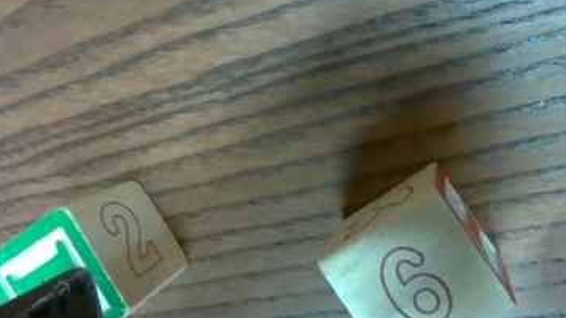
Measured only along the gripper's pointing direction, how far away from the fingertips is the block seen at x=107, y=236? Tell me briefly.

The block seen at x=107, y=236: 2.8 cm.

Which side would I find the block seen at x=107, y=236 on relative to my fingers, left or right? Tell me briefly.

Should be left.

